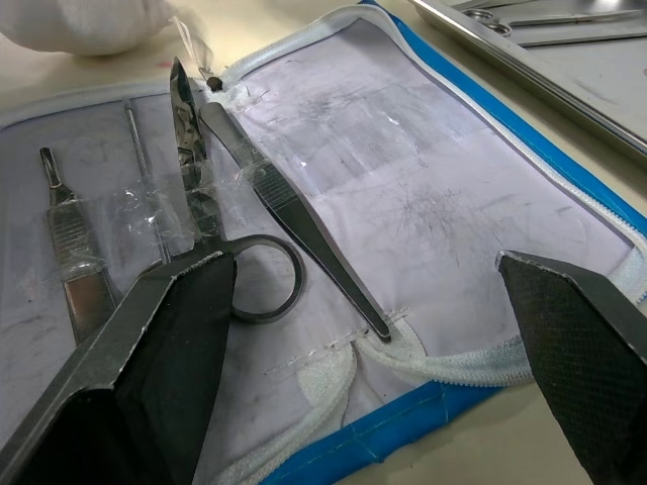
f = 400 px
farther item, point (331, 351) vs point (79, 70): Point (79, 70).
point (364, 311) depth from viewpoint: 97 mm.
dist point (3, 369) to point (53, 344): 11 mm.
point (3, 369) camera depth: 90 mm.
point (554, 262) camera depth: 84 mm.
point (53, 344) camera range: 94 mm.
